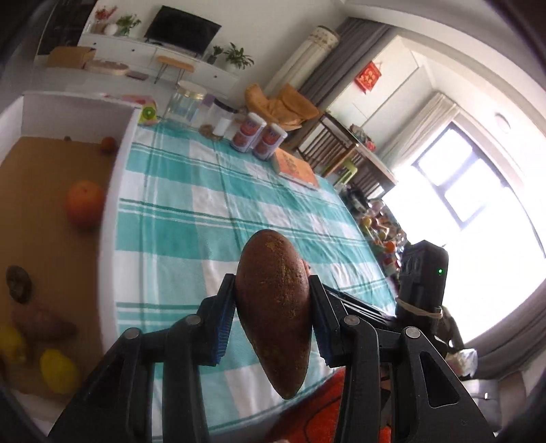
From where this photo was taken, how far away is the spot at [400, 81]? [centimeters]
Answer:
~209.4cm
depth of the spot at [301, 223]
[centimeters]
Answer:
~57.8cm
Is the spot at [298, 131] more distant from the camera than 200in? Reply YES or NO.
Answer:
NO
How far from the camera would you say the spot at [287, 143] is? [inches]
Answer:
~104.4in
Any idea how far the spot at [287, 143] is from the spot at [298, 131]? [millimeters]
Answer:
~224mm
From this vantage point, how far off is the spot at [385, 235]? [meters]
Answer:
~1.005m
